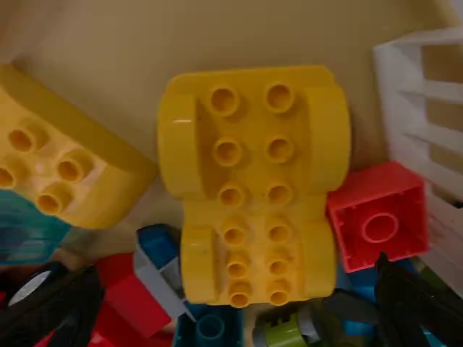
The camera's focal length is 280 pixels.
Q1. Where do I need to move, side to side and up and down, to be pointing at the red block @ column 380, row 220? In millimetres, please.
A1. Right by 54 mm, then up by 10 mm.

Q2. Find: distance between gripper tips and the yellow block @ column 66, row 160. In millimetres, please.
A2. 69 mm.

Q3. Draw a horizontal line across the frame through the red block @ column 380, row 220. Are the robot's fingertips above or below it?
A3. Below.

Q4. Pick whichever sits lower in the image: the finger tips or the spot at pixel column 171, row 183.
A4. The finger tips.

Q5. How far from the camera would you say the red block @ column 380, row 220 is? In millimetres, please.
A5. 108 mm.

